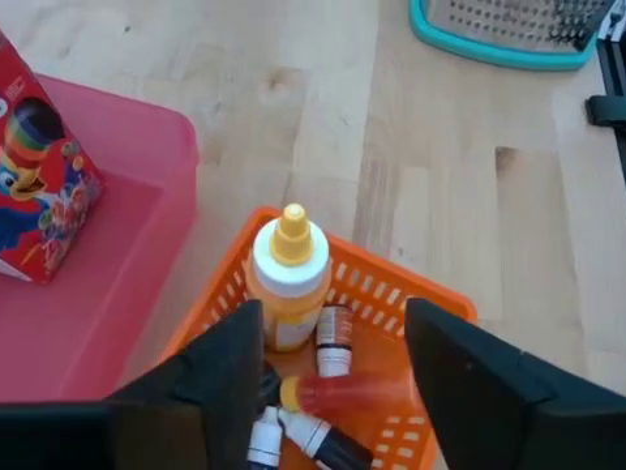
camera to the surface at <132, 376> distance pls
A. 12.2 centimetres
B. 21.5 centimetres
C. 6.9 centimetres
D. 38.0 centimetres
B
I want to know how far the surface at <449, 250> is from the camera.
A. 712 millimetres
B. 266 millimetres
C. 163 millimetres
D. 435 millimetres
B
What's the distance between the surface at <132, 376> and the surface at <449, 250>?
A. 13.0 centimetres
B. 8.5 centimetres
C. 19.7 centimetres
C
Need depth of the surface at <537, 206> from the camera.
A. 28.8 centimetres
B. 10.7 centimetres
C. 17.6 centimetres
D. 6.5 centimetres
A
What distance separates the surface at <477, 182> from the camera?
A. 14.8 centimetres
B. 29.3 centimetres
B
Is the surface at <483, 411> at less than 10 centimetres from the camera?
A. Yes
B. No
A
